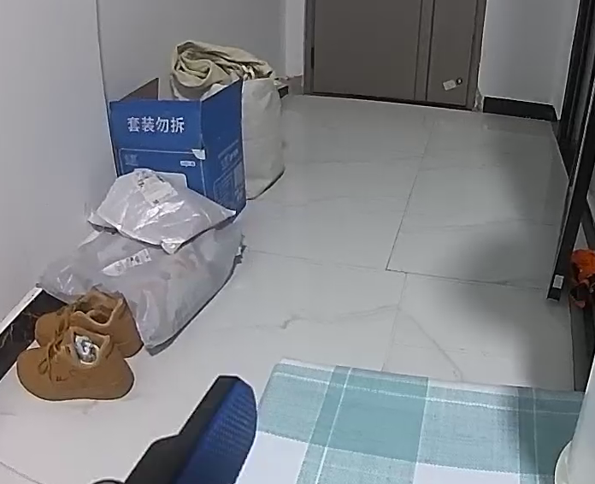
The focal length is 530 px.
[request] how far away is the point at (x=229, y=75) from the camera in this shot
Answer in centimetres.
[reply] 147.4 cm.
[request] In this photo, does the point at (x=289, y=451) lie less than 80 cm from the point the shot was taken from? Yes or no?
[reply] yes
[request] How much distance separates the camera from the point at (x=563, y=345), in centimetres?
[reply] Close to 96.7 cm.
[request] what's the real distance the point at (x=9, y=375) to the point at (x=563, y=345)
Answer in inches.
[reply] About 45.9 in, straight-line.
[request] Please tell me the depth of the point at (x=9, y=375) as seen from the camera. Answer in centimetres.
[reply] Looks like 97.7 cm.
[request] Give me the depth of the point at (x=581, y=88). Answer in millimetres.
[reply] Looks like 1780 mm.
